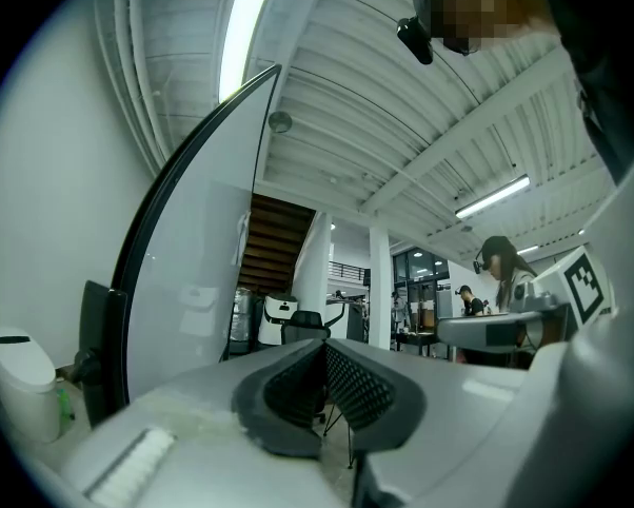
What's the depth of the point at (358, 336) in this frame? Close to 2.25 m.
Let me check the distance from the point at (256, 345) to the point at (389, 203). Best guess: 3.07 m.
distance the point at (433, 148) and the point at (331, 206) It comes to 1.47 m.
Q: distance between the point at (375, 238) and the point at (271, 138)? Close to 2.03 m.
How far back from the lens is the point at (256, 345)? That's 2.18 m.
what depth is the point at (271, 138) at Maybe 1.47 m.
